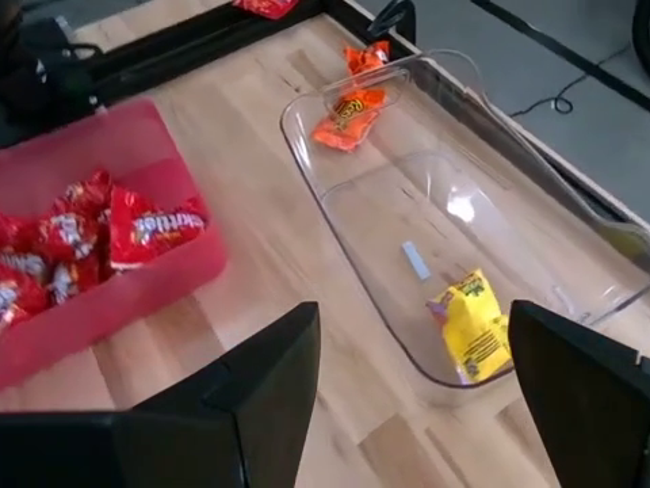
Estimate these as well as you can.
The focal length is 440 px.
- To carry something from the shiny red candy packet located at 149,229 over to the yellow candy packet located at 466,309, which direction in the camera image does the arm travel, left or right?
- right
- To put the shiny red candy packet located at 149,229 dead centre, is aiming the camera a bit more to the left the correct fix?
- yes
